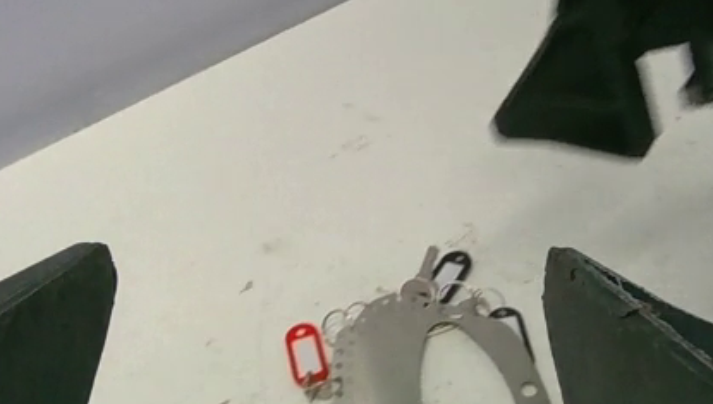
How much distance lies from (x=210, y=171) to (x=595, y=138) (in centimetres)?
37.9

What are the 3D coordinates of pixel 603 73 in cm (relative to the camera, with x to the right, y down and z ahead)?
(9.7, -5.1, 29.1)

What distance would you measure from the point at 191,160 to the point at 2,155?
210mm

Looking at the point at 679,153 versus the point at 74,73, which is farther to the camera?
the point at 74,73

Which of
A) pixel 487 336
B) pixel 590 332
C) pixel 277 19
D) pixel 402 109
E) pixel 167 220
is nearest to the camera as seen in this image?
pixel 590 332

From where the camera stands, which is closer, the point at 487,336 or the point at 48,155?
the point at 487,336

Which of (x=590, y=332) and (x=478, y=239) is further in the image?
(x=478, y=239)

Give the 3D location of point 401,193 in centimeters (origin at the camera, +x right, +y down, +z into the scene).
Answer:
(3.4, -0.7, 56.1)

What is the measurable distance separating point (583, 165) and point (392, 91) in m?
0.19

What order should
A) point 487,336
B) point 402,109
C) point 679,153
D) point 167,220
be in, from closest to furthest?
point 487,336 → point 679,153 → point 167,220 → point 402,109

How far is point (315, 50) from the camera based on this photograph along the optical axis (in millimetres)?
729

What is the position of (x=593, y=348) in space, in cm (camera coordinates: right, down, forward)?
(3.8, 2.3, 12.0)

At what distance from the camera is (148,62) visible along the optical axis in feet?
2.46

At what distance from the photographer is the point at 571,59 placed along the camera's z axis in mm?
297

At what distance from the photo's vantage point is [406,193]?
22.05 inches

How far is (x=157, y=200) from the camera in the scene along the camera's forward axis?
606 millimetres

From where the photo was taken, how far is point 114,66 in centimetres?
73.4

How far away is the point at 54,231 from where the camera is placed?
23.57 inches

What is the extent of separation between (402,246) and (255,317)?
11.2 centimetres

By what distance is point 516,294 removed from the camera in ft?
1.56

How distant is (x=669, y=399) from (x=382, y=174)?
49.1cm

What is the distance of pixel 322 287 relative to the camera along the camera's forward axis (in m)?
0.51

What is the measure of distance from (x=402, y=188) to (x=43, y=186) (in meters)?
0.32
